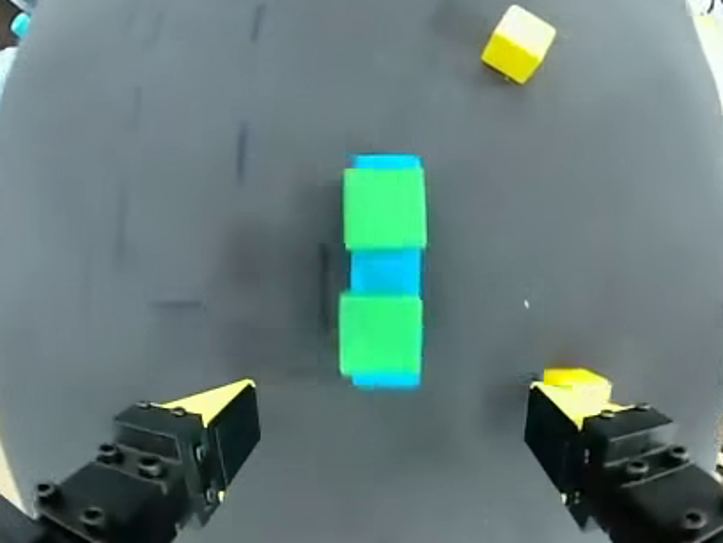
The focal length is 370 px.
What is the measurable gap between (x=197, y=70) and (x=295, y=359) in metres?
0.188

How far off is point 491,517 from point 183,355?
217 mm

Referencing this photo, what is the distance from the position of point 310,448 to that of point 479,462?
0.099m

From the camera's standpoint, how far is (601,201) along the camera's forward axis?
0.626 feet

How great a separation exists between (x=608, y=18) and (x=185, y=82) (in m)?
0.312

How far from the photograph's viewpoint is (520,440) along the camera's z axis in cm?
19.3

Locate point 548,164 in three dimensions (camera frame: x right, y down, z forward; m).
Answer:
(0.109, -0.062, 0.192)

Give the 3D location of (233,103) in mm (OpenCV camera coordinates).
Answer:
(-78, -98, 197)

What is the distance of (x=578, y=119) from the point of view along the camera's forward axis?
191 mm

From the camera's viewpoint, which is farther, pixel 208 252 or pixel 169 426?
pixel 208 252

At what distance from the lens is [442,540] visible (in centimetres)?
19.5

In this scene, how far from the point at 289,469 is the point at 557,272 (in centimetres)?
19.4

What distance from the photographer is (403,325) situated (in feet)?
0.448

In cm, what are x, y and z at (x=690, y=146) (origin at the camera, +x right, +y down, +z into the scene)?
(24.7, -9.2, 18.8)

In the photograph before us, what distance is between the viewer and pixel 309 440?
19.7cm

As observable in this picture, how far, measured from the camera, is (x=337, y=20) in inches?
7.67

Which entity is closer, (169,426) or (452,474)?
(169,426)

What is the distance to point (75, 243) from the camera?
0.200 m

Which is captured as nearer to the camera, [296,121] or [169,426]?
[169,426]

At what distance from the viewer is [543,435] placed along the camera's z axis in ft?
0.279

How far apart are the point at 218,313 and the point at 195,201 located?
65 mm
